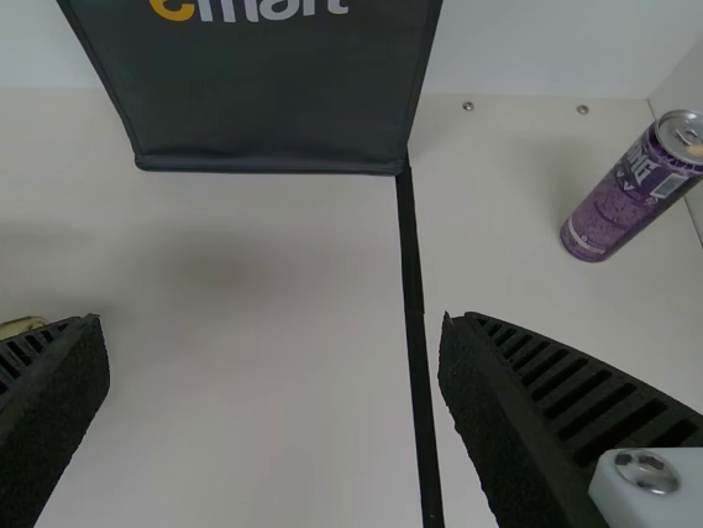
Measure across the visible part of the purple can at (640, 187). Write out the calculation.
Real size ≈ 5.7 cm
Edges: (616, 163), (664, 211)
Apparent size = √((664 - 616)² + (211 - 163)²) = 68 px
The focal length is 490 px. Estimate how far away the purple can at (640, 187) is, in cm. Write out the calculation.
Depth = focal length · real size / apparent size = 490 · 5.7 / 68 = 41.1 cm
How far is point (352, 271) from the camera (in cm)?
49.1
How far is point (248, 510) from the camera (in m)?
0.397
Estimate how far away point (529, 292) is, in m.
0.483
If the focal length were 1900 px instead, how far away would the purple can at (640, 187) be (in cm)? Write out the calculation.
Depth = focal length · real size / apparent size = 1900 · 5.7 / 68 = 159.3 cm
